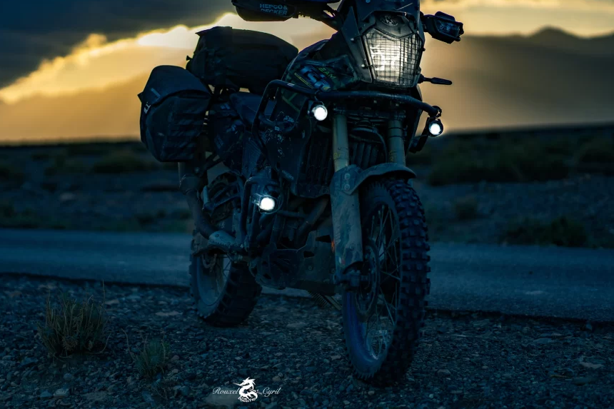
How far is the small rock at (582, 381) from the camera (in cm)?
439.1
